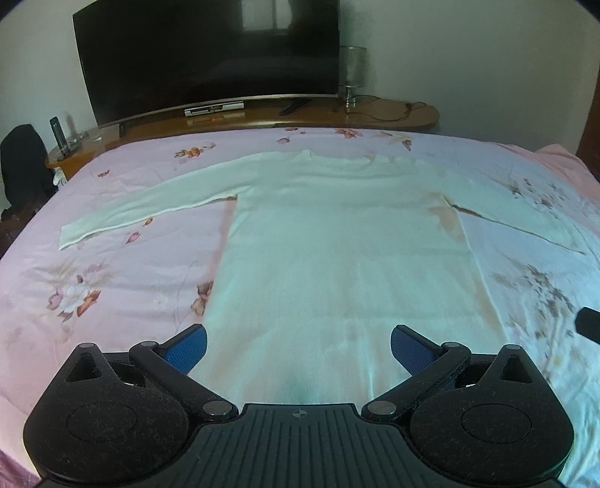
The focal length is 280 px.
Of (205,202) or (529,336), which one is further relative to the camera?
(205,202)

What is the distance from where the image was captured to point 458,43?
0.884 m

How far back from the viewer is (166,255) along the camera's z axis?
0.372 m

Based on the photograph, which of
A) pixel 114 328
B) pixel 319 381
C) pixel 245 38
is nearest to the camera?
pixel 319 381

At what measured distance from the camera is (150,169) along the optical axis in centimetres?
55.5

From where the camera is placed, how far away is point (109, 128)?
43.18 inches

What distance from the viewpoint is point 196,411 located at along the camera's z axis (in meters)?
0.060

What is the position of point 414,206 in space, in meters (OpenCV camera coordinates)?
(0.189, -0.090, 0.436)

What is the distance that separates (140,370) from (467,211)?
525 millimetres

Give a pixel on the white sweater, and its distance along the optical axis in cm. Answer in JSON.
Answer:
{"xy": [337, 255], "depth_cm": 36.4}

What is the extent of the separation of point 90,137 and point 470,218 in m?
1.724

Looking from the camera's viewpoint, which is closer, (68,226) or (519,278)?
(519,278)

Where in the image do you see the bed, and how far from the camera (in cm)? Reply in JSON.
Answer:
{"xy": [112, 285], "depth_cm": 33.0}

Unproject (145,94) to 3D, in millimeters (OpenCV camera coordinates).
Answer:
(-697, -740, 946)

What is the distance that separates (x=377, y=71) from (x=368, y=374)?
1331 mm

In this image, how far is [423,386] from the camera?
0.229 ft

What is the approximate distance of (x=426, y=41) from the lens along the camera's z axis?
3.008 ft

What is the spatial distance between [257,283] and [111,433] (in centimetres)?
29.1

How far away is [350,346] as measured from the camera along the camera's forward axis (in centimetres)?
27.6
